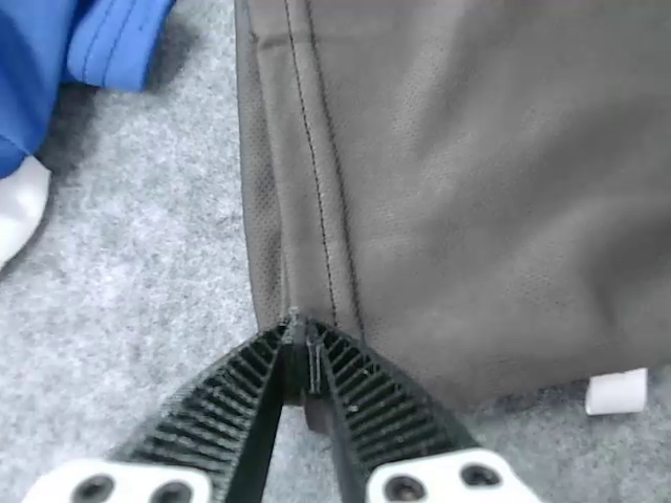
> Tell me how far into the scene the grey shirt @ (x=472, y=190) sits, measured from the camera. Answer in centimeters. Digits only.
13.5
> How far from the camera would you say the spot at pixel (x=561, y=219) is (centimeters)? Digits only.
13.2
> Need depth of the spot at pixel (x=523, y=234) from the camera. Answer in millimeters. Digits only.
133
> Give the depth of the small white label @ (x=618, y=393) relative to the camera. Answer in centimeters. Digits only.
12.5
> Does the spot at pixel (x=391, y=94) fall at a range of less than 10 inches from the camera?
Yes
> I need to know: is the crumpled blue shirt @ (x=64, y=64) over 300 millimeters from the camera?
No
